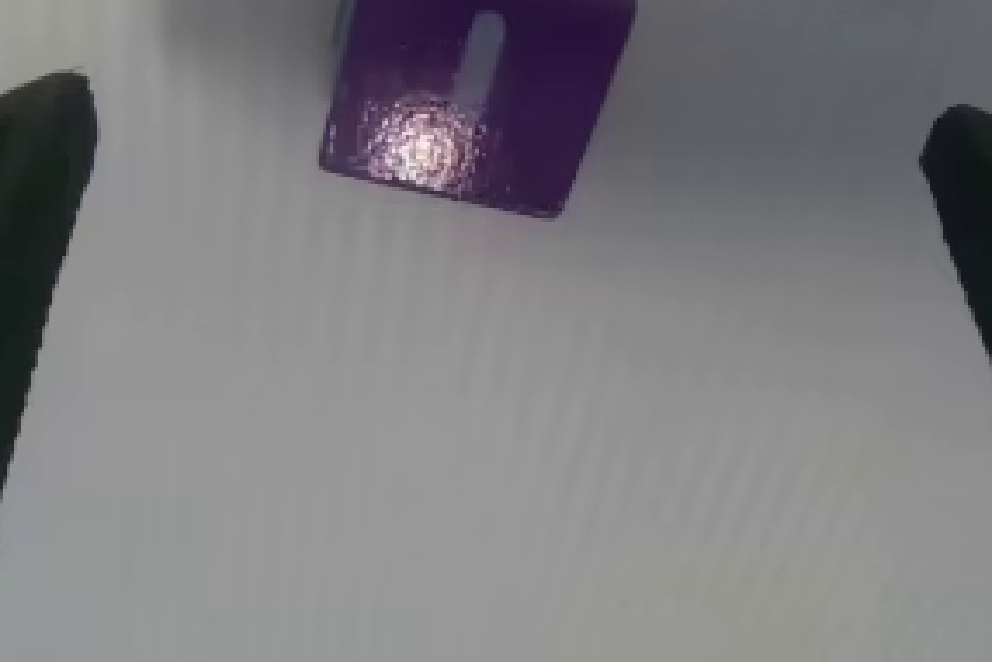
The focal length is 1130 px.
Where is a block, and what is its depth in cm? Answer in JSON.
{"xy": [487, 12], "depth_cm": 12.1}
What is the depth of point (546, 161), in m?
0.13
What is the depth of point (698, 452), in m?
0.17
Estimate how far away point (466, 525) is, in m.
0.18
